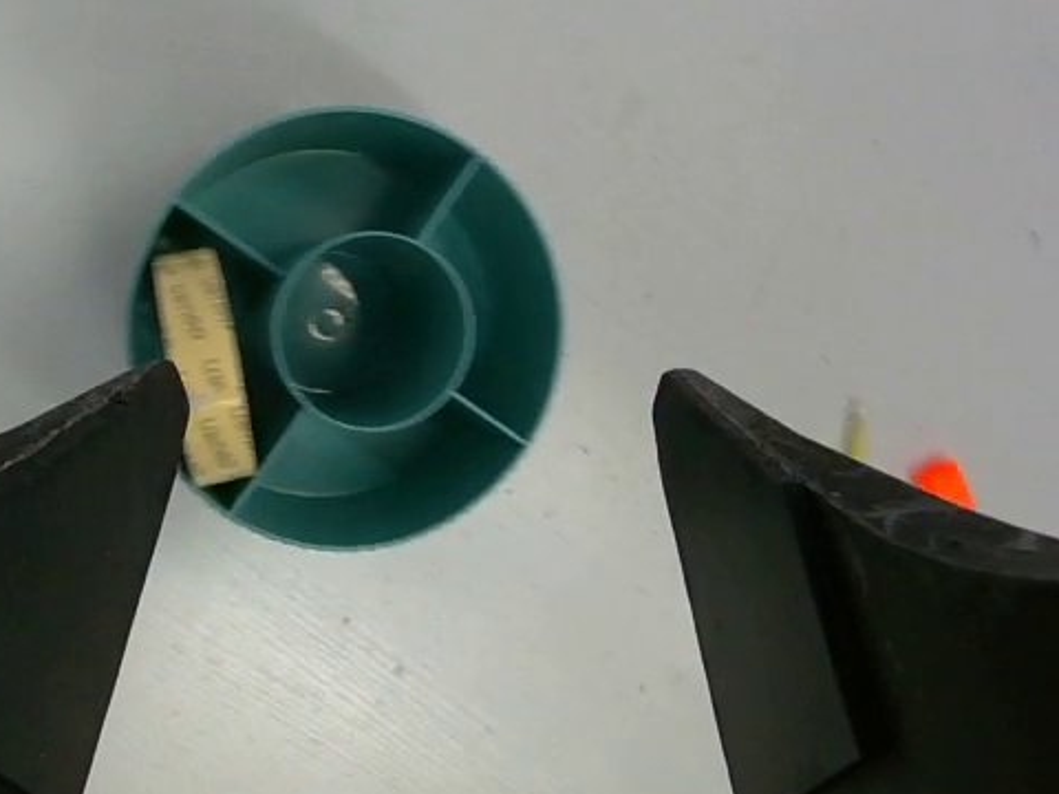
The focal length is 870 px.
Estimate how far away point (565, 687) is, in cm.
41.3
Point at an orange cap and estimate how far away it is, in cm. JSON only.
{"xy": [936, 473], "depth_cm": 47.1}
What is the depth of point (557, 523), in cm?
41.3
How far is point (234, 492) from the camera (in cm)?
27.5
